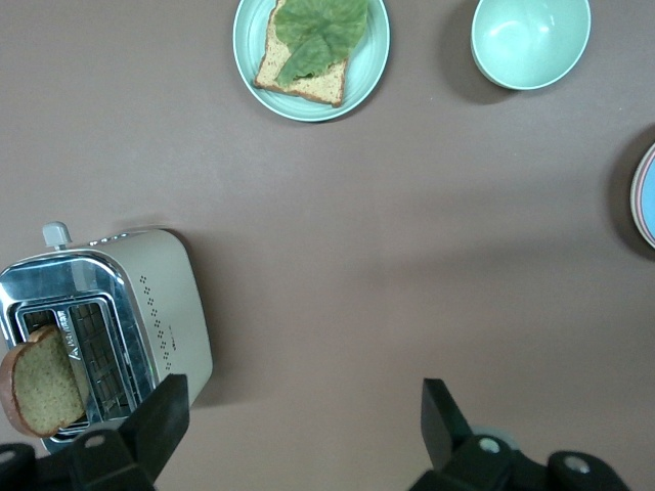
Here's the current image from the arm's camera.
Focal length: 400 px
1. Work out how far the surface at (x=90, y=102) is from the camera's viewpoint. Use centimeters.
~54.2 cm
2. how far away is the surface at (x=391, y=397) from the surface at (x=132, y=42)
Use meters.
~0.623 m
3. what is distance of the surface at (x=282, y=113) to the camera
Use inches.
~20.3 in
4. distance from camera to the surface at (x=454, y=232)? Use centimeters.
~55.4 cm
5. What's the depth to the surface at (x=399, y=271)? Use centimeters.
~56.7 cm
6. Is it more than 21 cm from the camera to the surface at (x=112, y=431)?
no
